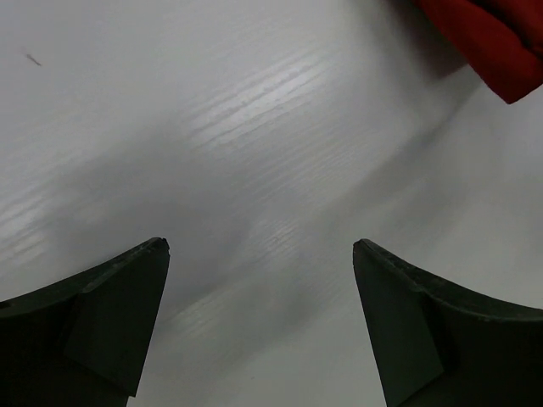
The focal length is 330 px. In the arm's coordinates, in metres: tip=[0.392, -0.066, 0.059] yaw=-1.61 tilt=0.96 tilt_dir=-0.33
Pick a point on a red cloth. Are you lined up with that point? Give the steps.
Red cloth: at (496, 33)
Spot straight below the gripper: (235, 237)
Error right in the picture ≈ 0.146 m
Error up in the picture ≈ 0.120 m
Picture right, in the arm's axes = (cos(yaw), sin(yaw)) = (cos(-1.61), sin(-1.61)) = (-0.039, -0.999)
Picture up, in the arm's axes = (-sin(yaw), cos(yaw)) = (0.999, -0.039)
Move = error right × picture right + error up × picture up = 0.146 × (-0.039, -0.999) + 0.120 × (0.999, -0.039) = (0.114, -0.151) m
Target = tip + move = (0.392, -0.066) + (0.114, -0.151) = (0.506, -0.217) m
Distance to move = √(0.114² + (-0.151)²) = 0.189 m
Lined up (within 0.02 m)? 0.189 ≥ 0.02, so no
